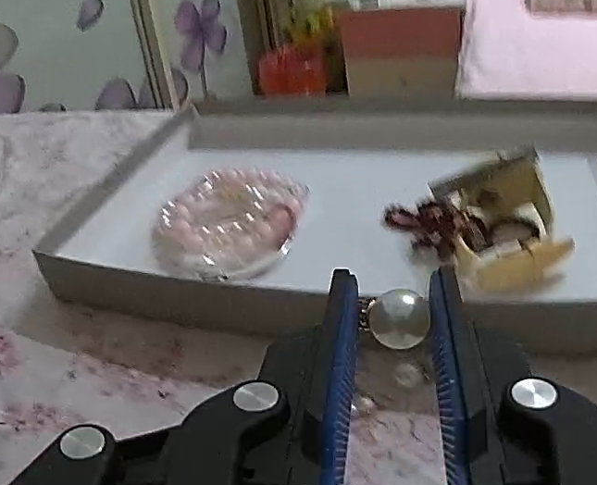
### Camera-to-spot at x=574, y=404 range (mm)?
~71 mm

### Check if the spot at x=214, y=114 is closer to camera than the spot at x=130, y=335.
nope

### Length of the straight line joining the spot at x=363, y=37 and the spot at x=354, y=10 (mm)?
~105 mm

### Of the two, the spot at x=354, y=10 and the spot at x=105, y=37, which is closest to the camera?
the spot at x=105, y=37

### Report the depth value at the spot at x=363, y=37. (Unit: mm)
~1947 mm

### Give an estimate of the distance between the spot at x=105, y=37 and the spot at x=574, y=404. (Unit: mm)
~1619 mm

### At what distance from the camera does the spot at x=128, y=144 appear (mm)?
~492 mm

### How far do you reckon the spot at x=214, y=114 is from the spot at x=128, y=144 (mm)?
~97 mm

